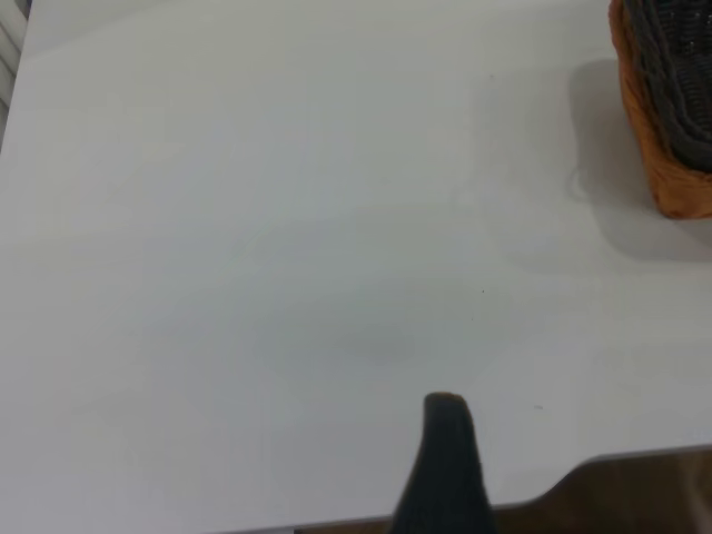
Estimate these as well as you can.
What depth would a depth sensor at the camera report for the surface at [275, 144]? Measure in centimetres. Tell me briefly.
57.9 cm from the camera.

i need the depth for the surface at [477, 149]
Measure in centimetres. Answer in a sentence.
The surface at [477, 149] sits about 56.3 cm away.

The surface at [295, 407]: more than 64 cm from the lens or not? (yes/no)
No

